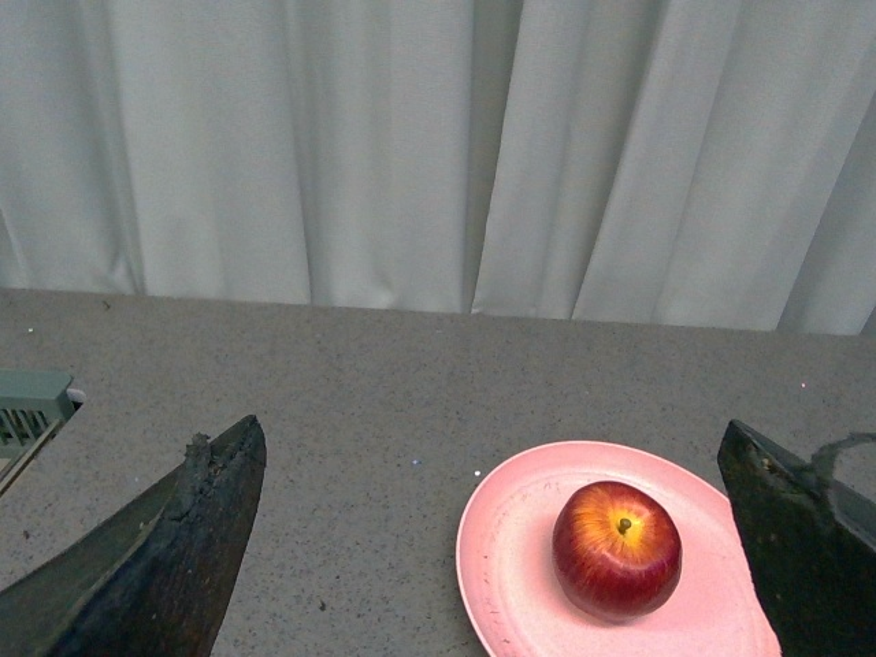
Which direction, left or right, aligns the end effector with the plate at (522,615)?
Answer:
right
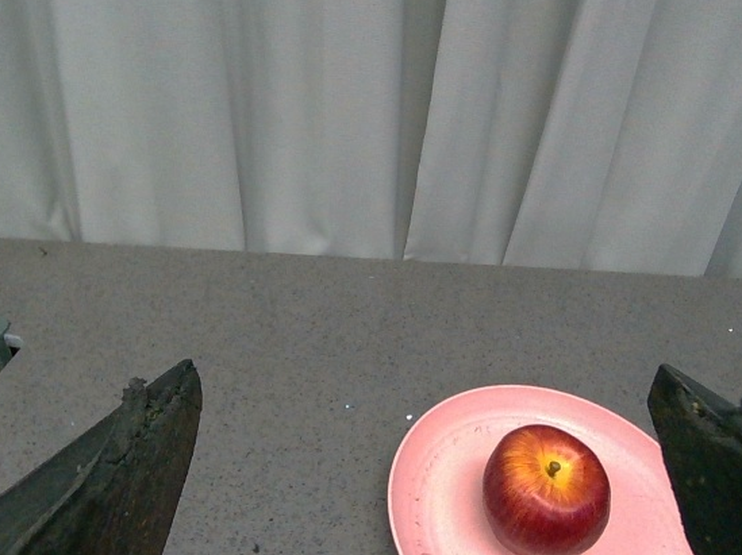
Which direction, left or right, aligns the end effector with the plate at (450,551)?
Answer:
right
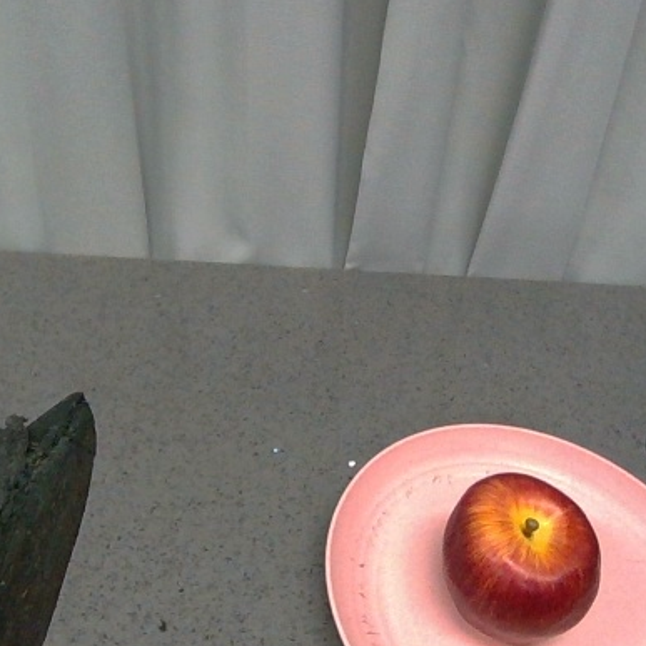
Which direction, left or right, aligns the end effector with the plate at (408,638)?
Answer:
right
